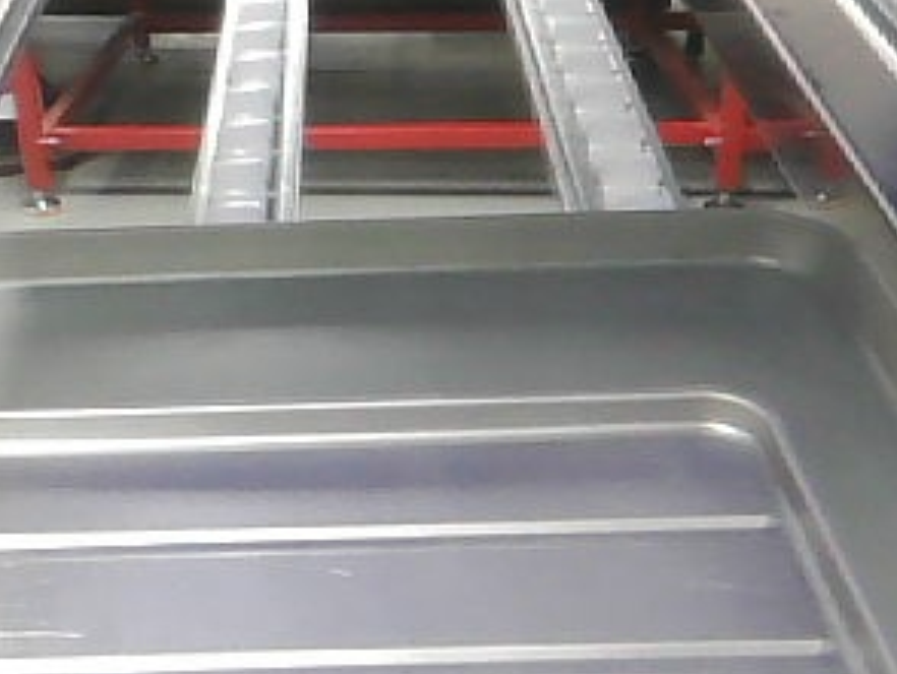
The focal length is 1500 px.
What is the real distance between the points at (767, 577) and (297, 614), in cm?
11.5
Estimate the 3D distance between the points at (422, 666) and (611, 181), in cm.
28.3
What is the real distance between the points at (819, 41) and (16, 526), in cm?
40.3
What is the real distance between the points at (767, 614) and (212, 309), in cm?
20.9
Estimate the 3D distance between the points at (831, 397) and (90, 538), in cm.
21.7
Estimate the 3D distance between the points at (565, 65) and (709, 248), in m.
0.20
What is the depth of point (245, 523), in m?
0.39
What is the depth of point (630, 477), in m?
0.40
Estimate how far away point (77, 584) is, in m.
0.37
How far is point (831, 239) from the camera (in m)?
0.48
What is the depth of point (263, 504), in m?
0.40
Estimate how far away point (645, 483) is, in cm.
39.6
